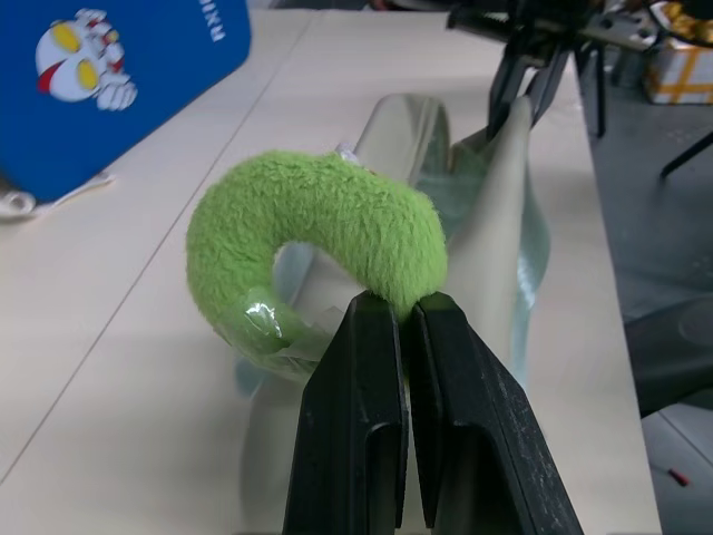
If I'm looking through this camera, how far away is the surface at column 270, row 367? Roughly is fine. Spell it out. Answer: ninety-eight millimetres
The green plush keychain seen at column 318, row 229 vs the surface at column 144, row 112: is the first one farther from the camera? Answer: no
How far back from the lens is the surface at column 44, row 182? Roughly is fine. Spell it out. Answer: four hundred thirteen millimetres
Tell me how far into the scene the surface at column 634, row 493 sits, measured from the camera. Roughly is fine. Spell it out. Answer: two hundred thirty-seven millimetres
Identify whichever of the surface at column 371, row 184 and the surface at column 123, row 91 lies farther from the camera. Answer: the surface at column 123, row 91
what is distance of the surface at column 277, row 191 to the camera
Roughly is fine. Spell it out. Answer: eighty-seven millimetres
